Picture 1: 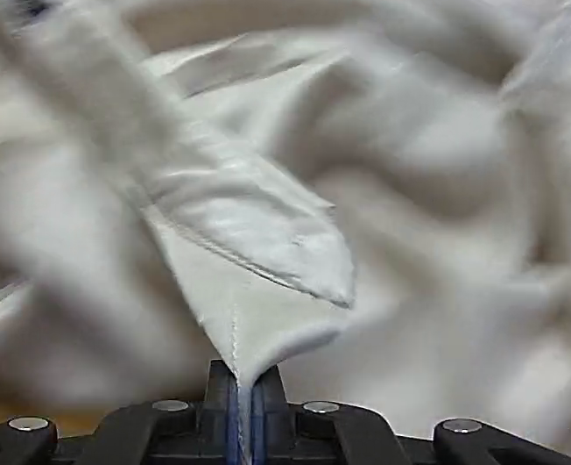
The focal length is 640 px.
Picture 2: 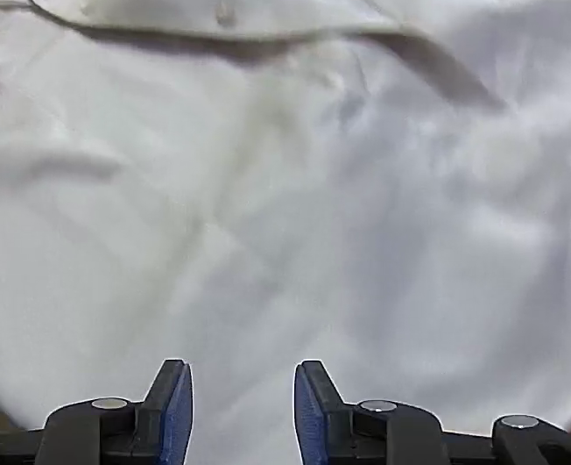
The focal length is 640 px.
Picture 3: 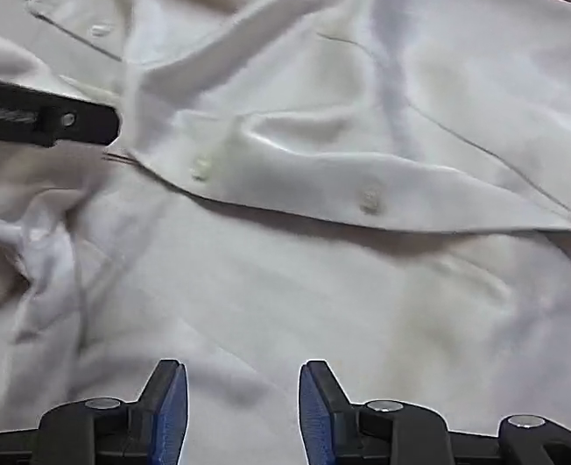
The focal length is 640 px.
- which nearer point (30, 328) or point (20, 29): point (30, 328)
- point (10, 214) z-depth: 326 millimeters
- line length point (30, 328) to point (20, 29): 259 millimeters
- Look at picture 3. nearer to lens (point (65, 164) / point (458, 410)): point (458, 410)
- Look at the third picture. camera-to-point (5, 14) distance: 467 millimeters
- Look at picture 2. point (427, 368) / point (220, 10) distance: 220 millimeters
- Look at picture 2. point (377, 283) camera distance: 295 millimeters
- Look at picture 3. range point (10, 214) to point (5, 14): 228 millimeters
